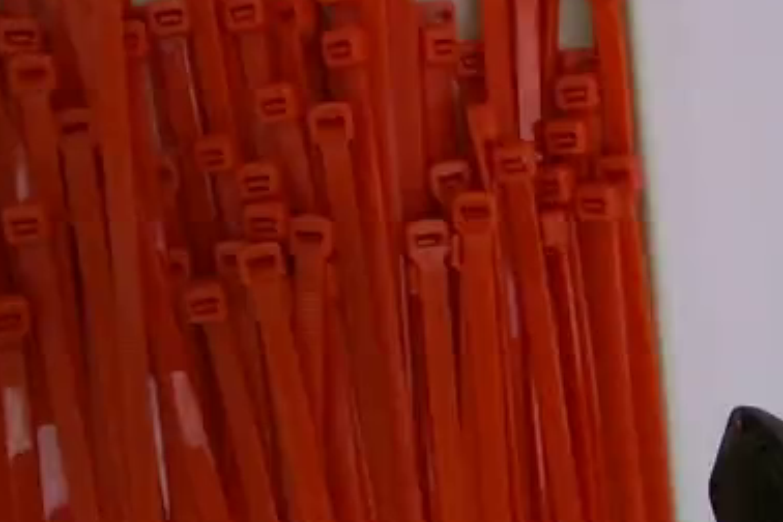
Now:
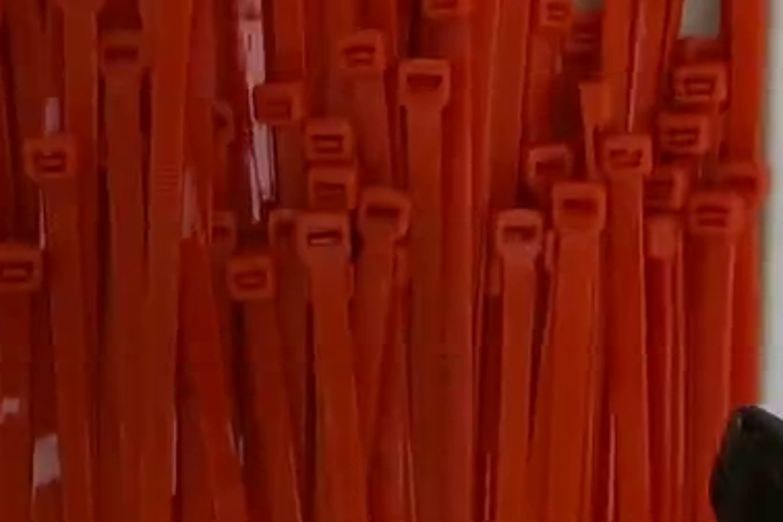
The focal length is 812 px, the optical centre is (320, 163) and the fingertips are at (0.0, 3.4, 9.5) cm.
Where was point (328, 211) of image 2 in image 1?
[263, 241]
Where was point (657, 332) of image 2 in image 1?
[562, 313]
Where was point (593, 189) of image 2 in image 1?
[484, 196]
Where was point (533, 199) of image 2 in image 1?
[439, 209]
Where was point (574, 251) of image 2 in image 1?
[477, 251]
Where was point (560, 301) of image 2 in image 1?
[470, 295]
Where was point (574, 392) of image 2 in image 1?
[492, 372]
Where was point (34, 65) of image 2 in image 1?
[3, 146]
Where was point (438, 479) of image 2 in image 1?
[385, 463]
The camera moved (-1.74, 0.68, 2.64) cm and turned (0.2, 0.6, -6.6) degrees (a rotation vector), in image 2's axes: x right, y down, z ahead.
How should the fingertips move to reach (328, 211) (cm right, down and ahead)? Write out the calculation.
Match in image 1: (263, 241)
Lens distortion: small
Without the rotation = (263, 241) rotated by (-0.2, -0.6, 6.6) degrees = (246, 236)
Shift in x = 246 − 328 = -82 px
Pixels from centre = 246 − 320 = -74 px
Depth = (focal length × move right − pixels from centre × move ahead) ÷ shift = (812 × (-1.74) − (-74) × 2.64) ÷ (-82) = (-1412.88 − (-195.36)) ÷ (-82) = -1217.52 ÷ (-82) = 14.8 cm
Right of the camera = (x − centre x) × depth ÷ focal length = (328 − 320) × 14.8 ÷ 812 = 0.1 cm
Down from the camera = (y − centre y) × depth ÷ focal length = (211 − 163) × 14.8 ÷ 812 = 0.9 cm
Offset = (right, down, depth) − fingertips = (0.1, 0.9, 14.8) − (0.0, 3.4, 9.5) = (0.1, -2.5, 5.3) cm
Would closing now pinch that exact spot? no
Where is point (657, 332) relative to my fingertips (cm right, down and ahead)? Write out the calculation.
Match in image 1: (562, 313)
Lens distortion: small
Without the rotation = (562, 313) rotated by (-0.2, -0.6, 6.6) degrees = (534, 342)
Shift in x = 534 − 657 = -123 px
Pixels from centre = 534 − 320 = 214 px
Depth = (focal length × move right − pixels from centre × move ahead) ÷ shift = (812 × (-1.74) − 214 × 2.64) ÷ (-123) = (-1412.88 − 564.96) ÷ (-123) = -1977.84 ÷ (-123) = 16.1 cm
Right of the camera = (x − centre x) × depth ÷ focal length = (657 − 320) × 16.1 ÷ 812 = 6.7 cm
Down from the camera = (y − centre y) × depth ÷ focal length = (332 − 163) × 16.1 ÷ 812 = 3.4 cm
Offset = (right, down, depth) − fingertips = (6.7, 3.4, 16.1) − (0.0, 3.4, 9.5) = (6.7, 0.0, 6.6) cm
Would closing now pinch that exact spot? no
